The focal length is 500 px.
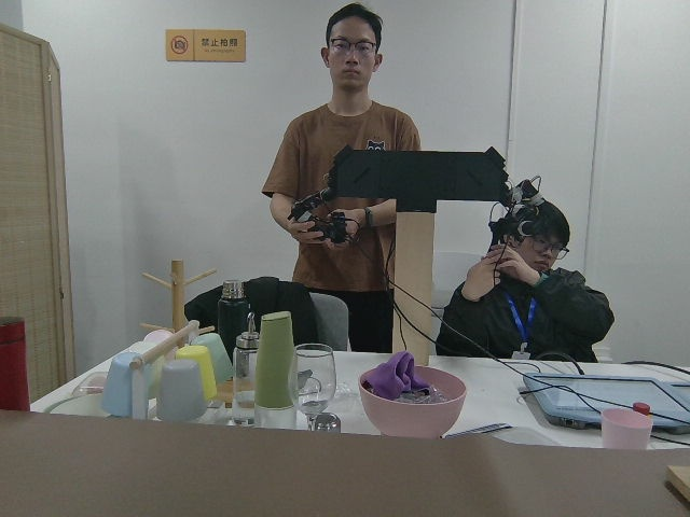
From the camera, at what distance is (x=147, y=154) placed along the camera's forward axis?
257.8cm

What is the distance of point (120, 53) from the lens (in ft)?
8.246

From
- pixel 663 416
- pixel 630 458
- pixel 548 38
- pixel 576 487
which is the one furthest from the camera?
pixel 548 38

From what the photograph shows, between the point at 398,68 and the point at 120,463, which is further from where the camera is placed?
the point at 398,68

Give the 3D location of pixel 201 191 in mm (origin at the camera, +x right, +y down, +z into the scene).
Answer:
(-747, -363, 2592)

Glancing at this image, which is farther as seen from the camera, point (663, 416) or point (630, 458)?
point (663, 416)

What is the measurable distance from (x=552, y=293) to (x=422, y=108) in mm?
1366

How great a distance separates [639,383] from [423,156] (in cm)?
71.4

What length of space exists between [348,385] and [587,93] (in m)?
2.055

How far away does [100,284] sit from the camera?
8.750ft

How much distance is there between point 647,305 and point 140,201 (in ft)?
8.733

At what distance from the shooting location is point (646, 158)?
2461mm

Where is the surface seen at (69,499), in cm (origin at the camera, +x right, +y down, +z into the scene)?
(-29.6, 25.5, 53.4)

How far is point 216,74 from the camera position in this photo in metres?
2.510

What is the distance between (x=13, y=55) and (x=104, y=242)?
1188 mm

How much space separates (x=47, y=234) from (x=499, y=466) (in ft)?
5.773

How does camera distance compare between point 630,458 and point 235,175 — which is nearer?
point 630,458

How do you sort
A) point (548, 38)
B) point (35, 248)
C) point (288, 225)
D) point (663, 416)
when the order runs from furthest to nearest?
point (548, 38)
point (35, 248)
point (288, 225)
point (663, 416)

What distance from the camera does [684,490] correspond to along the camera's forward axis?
0.561 meters

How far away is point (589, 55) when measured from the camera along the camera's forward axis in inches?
94.69

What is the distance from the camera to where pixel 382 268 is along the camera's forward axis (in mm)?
1676

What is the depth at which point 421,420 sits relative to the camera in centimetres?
82.4

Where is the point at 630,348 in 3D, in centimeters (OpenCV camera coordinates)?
(147.2, 45.2, 259.0)
